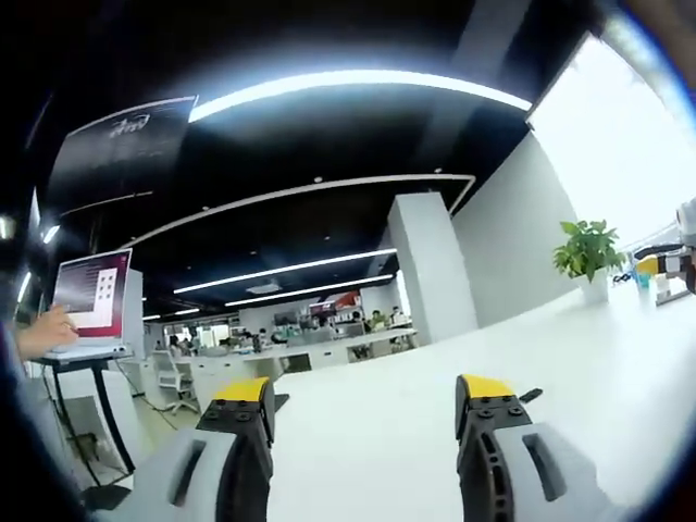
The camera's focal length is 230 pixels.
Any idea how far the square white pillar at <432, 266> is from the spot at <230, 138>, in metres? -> 2.55
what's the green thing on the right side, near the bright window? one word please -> plant
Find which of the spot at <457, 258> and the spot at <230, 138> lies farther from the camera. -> spot at <457, 258>
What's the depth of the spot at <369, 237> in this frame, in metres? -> 3.98
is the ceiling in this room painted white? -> no, the ceiling is black.
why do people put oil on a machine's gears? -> oil cuts down friction so the gears turn smoothly and wear out more slowly.
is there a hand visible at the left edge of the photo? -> yes, there is
